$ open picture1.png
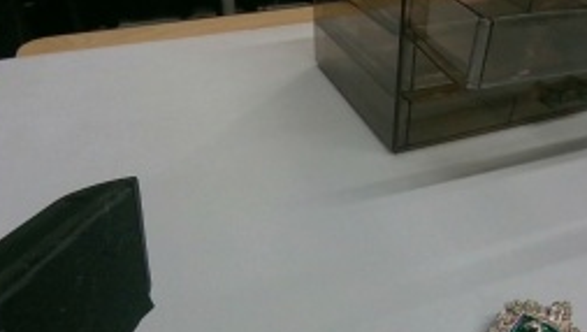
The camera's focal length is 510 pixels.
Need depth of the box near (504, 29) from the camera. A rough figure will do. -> 0.19 m
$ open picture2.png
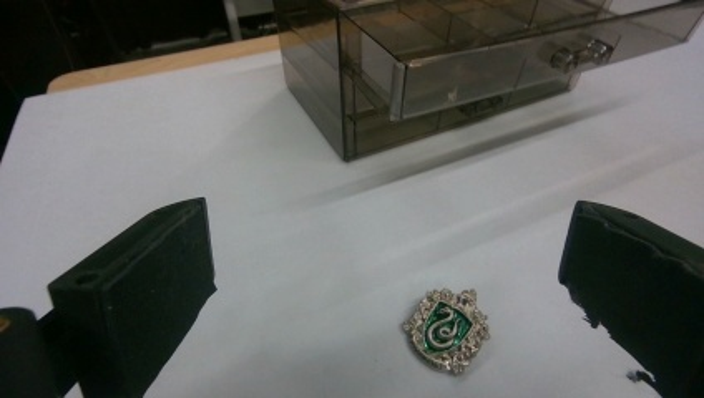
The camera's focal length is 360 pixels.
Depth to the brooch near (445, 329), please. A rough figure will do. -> 0.16 m
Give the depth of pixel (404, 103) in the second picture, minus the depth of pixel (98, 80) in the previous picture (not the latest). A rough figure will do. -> -0.21 m
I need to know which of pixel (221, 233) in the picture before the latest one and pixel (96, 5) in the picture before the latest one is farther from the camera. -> pixel (96, 5) in the picture before the latest one
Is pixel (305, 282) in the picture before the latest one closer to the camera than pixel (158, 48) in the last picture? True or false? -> true
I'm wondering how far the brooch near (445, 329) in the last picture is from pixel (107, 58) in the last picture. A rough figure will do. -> 1.84 m
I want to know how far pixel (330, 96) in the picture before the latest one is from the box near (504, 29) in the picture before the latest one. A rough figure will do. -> 0.17 m
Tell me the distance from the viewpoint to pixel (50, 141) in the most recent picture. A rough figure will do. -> 0.29 m
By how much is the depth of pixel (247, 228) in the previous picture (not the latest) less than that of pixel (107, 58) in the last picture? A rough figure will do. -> 1.26 m
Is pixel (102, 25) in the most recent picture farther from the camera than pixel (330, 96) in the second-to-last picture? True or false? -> true
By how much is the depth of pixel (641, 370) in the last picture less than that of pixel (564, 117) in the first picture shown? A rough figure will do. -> 0.15 m
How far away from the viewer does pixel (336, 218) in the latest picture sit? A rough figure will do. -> 0.23 m
